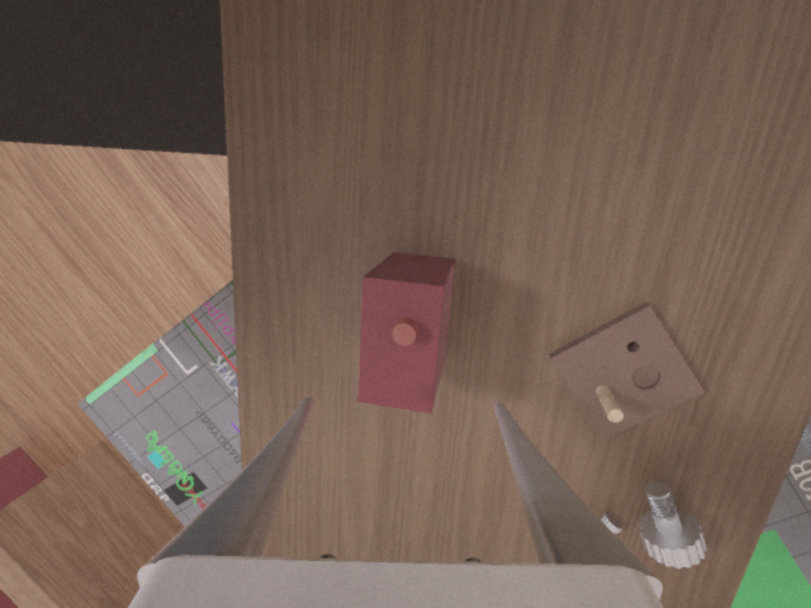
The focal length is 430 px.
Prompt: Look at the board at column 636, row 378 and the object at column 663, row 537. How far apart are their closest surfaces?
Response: About 42mm

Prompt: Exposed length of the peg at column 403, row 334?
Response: About 9mm

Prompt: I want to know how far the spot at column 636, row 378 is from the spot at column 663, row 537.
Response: About 112mm

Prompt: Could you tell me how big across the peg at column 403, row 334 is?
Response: About 12mm

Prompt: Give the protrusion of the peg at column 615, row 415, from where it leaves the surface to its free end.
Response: About 32mm

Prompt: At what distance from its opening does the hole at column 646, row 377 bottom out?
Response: About 4mm

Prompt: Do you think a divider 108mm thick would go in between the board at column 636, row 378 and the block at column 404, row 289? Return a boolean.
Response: False

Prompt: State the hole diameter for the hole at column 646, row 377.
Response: About 17mm

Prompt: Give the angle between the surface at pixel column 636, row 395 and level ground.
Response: About 1 degree

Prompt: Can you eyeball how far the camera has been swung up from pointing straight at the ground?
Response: About 20 degrees

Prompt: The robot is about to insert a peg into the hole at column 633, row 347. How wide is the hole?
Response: About 8mm

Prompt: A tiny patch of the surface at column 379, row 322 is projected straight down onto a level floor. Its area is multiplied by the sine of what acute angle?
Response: About 90 degrees

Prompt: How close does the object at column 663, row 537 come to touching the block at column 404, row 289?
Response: About 162mm

